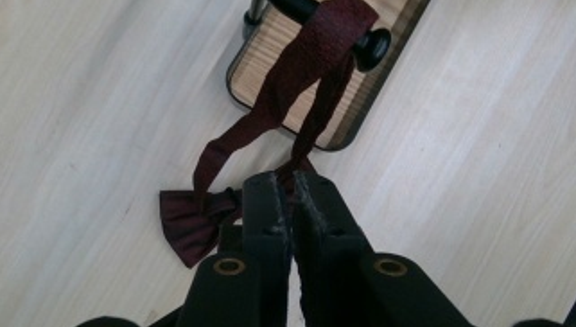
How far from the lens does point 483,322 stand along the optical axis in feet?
1.04

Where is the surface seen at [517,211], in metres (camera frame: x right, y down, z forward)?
(0.180, 0.038, 0.322)

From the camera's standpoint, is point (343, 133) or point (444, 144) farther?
point (444, 144)

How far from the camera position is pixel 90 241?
277 mm

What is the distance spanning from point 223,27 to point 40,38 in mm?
135

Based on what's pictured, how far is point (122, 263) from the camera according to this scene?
11.01 inches

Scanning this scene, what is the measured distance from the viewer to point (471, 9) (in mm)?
319

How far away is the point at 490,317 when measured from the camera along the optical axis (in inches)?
12.52

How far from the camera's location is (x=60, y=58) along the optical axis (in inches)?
10.86

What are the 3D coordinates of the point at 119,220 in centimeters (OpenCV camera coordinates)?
(-12.7, 4.2, 28.0)

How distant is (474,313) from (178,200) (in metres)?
0.25

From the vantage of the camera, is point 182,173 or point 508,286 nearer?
point 182,173

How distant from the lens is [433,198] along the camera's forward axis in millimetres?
313

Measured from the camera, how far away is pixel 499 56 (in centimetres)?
32.2

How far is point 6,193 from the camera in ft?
0.88

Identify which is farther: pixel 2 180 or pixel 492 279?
pixel 492 279

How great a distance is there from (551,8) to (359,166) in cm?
19.6

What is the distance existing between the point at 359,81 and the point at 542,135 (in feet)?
0.51

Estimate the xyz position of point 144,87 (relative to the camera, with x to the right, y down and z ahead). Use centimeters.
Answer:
(-10.7, -5.7, 28.4)

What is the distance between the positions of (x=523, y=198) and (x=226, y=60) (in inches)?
10.05

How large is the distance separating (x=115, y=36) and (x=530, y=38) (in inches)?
12.56
